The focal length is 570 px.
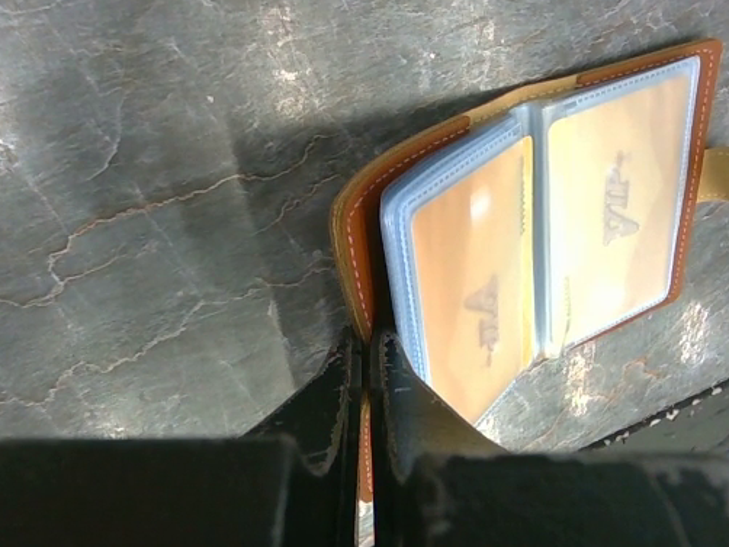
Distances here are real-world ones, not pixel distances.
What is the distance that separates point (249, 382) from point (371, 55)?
0.319ft

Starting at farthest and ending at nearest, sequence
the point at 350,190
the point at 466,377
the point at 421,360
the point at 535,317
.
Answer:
the point at 535,317 > the point at 466,377 > the point at 421,360 > the point at 350,190

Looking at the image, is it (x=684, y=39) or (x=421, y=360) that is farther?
(x=684, y=39)

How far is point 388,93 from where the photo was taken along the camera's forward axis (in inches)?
5.79

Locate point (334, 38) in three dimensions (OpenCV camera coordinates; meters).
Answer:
(-0.007, -0.056, 0.135)

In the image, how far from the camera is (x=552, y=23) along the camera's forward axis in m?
0.158

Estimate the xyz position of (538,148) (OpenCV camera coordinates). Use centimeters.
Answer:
(4.9, -3.5, 16.0)

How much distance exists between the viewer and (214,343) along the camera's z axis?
0.158 m

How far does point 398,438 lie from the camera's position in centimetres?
7.8

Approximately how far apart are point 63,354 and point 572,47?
16.3 cm

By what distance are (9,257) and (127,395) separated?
1.87 inches

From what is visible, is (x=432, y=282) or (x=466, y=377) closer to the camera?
(x=432, y=282)

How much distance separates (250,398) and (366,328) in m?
0.054

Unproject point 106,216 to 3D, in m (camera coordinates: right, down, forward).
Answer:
(-0.060, -0.013, 0.132)

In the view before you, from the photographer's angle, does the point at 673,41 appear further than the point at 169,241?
Yes

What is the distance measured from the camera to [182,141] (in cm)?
13.1

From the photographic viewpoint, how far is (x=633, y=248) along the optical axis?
198 millimetres

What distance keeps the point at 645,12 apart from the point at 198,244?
0.149 meters

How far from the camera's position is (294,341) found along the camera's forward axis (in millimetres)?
168

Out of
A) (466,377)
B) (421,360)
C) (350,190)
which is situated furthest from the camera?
(466,377)

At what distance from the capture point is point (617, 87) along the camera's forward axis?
16.4 centimetres

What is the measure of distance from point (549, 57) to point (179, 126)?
10.5 cm

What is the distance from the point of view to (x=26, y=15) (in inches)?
4.31
